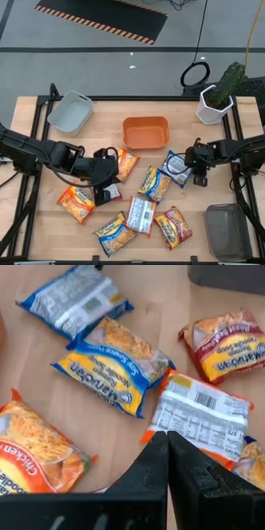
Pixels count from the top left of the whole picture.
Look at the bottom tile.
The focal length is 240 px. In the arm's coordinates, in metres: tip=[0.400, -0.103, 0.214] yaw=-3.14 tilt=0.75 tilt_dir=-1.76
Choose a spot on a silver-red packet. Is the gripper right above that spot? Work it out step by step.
Silver-red packet: pixel (201, 412)
Spot straight below the gripper: (127, 476)
Error right in the picture ≈ 0.091 m
Error up in the picture ≈ 0.079 m
Picture right, in the arm's axes = (cos(yaw), sin(yaw)) = (cos(-3.14), sin(-3.14)) = (-1.000, -0.002)
Picture up, in the arm's axes = (-sin(yaw), cos(yaw)) = (0.002, -1.000)
Move = error right × picture right + error up × picture up = 0.091 × (-1.000, -0.002) + 0.079 × (0.002, -1.000) = (-0.091, -0.079) m
Target = tip + move = (0.400, -0.103) + (-0.091, -0.079) = (0.309, -0.182) m
Distance to move = √((-0.091)² + (-0.079)²) = 0.121 m
Lined up (within 0.02 m)? 0.121 ≥ 0.02, so no
